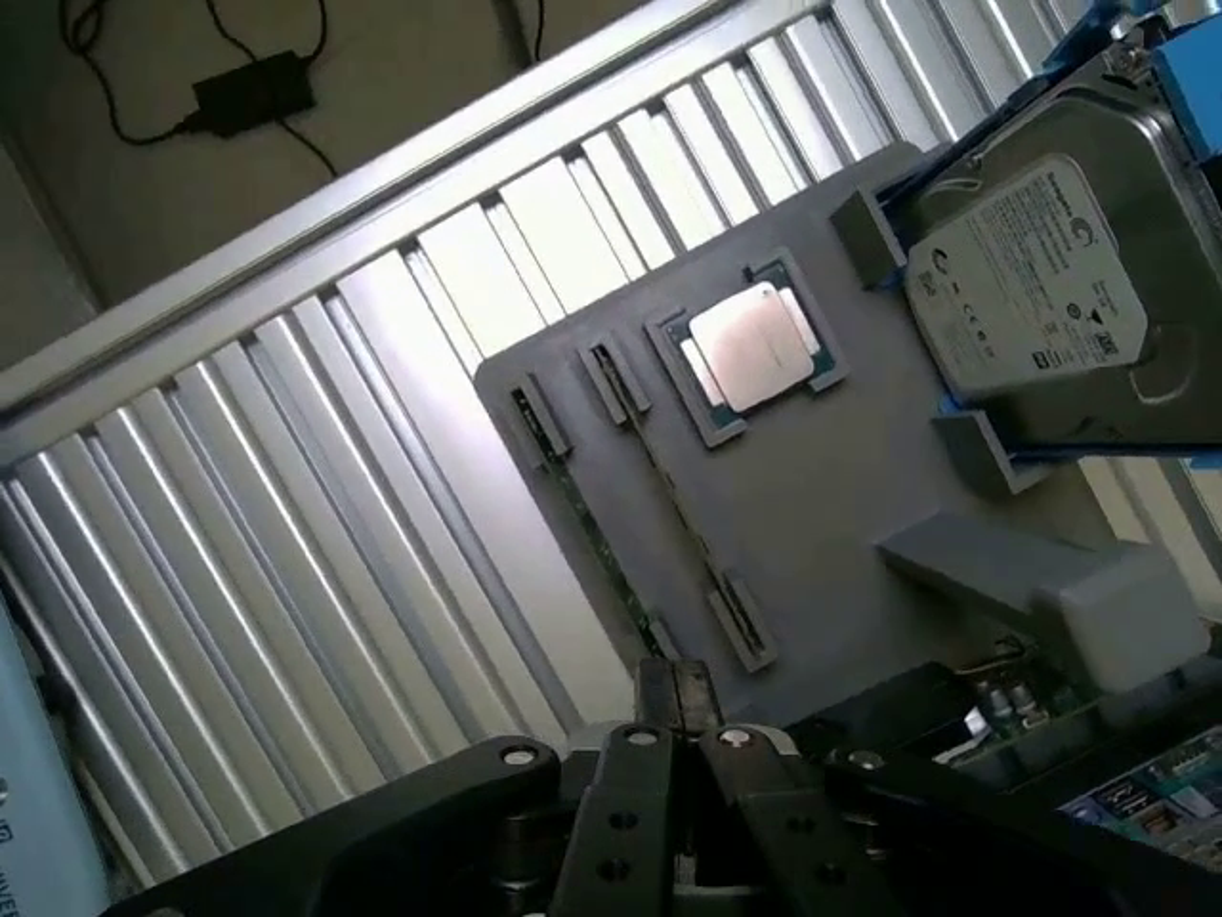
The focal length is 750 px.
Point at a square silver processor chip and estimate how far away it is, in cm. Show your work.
Location: (753, 344)
Edges: (695, 377), (806, 317)
Size in pixels = √((806 − 695)² + (377 − 317)²) = 126 px
Physical size ≈ 5.0 cm
Distance from the camera = focal length × physical size / size in pixels = 750 × 5.0 / 126 = 29.8 cm
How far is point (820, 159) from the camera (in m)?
0.313
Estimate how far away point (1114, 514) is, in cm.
31.7
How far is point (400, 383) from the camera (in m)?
0.318
